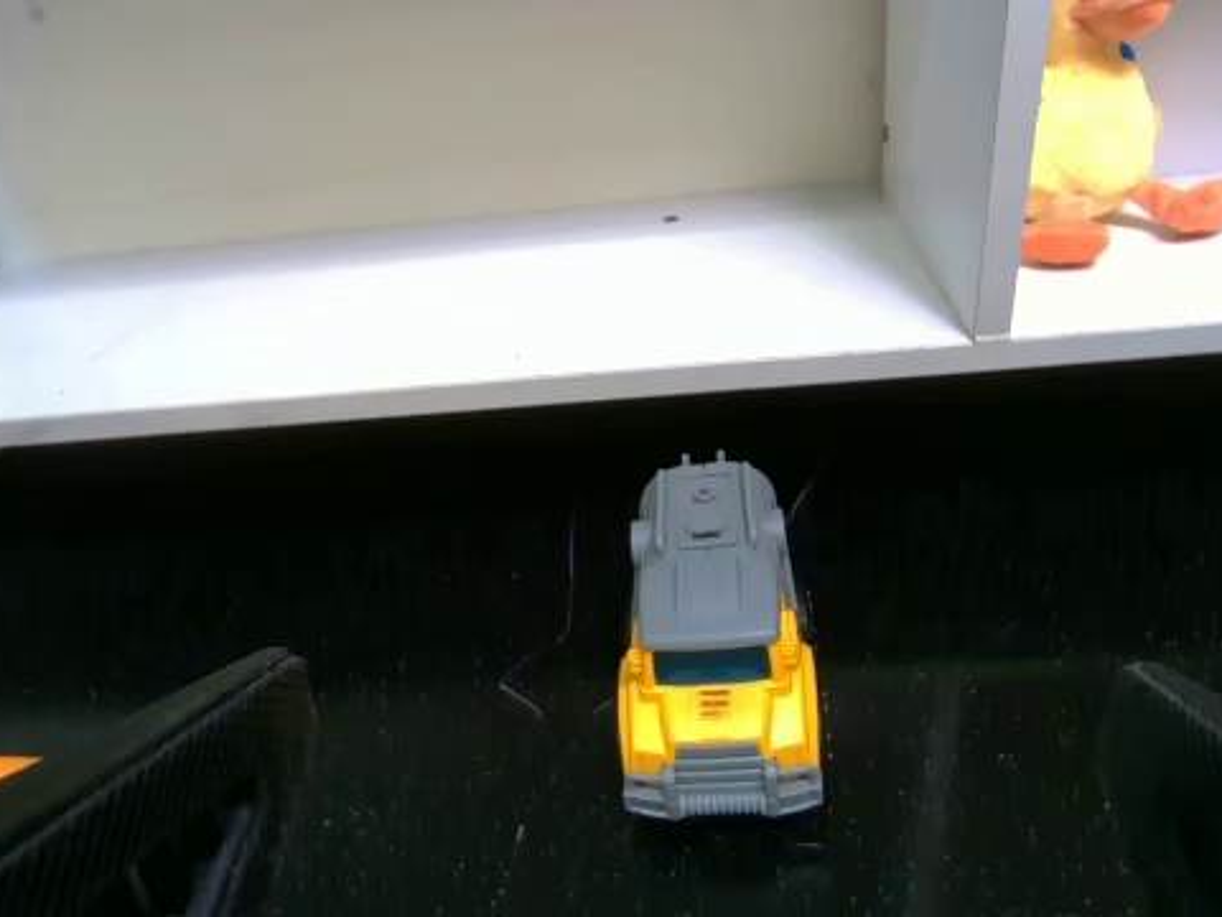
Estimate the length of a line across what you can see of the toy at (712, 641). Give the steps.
Physical size: about 11.0 cm
Endpoints: (700, 463), (725, 814)
Size in pixels = sqrt((725 - 700)^2 + (814 - 463)^2) = 352 px
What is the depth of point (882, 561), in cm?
34.2
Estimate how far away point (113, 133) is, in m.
0.454
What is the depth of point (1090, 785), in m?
0.249
